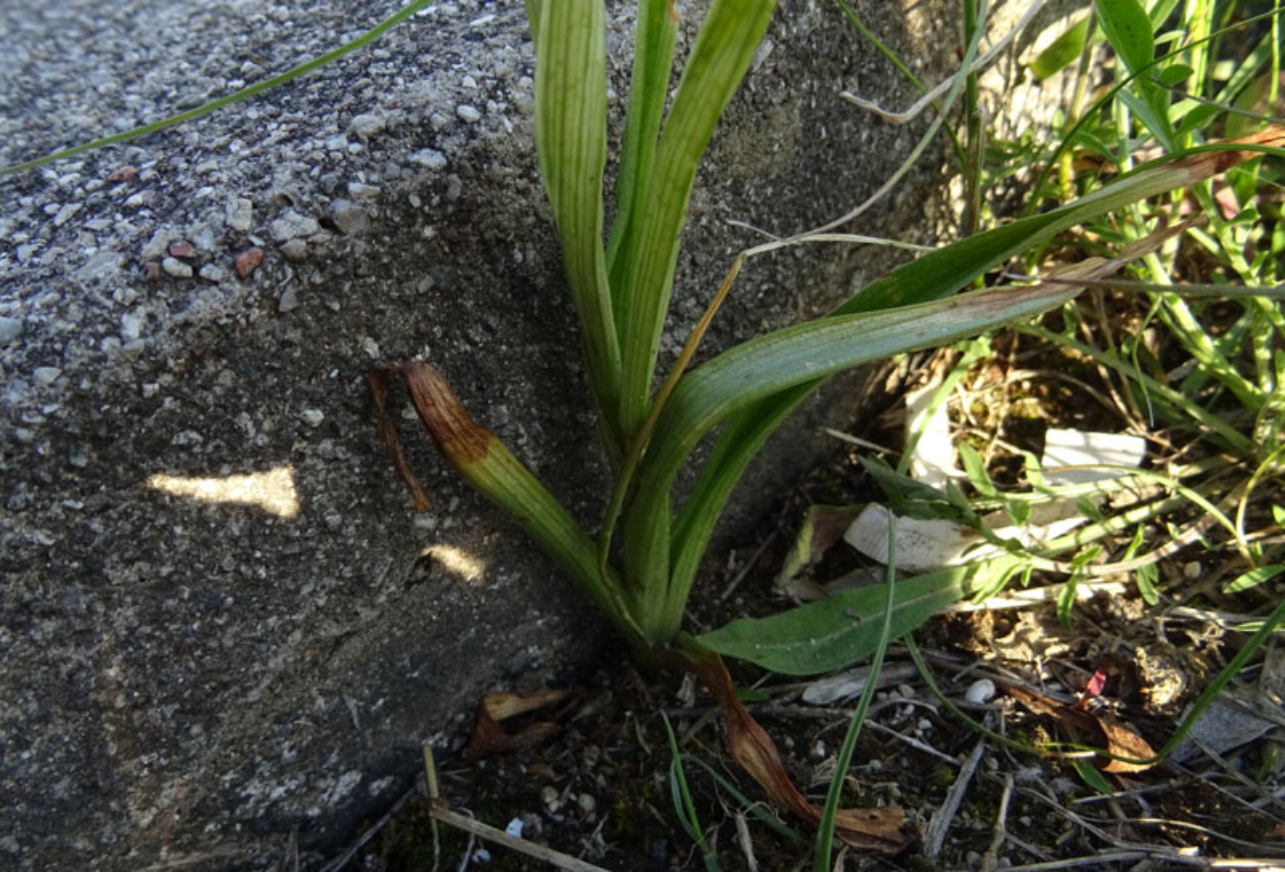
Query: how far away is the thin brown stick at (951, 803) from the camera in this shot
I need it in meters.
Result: 0.367 meters, roughly.
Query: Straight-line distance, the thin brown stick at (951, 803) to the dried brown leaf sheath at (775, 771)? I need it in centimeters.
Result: Straight line: 4.9 centimeters.
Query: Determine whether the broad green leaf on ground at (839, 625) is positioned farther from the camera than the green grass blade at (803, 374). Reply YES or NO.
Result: YES.
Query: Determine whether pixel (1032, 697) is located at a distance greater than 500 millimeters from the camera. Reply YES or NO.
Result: NO.
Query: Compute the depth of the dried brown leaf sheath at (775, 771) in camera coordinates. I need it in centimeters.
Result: I'd say 36.0 centimeters.
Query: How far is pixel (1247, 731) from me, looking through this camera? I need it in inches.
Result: Around 14.7 inches.
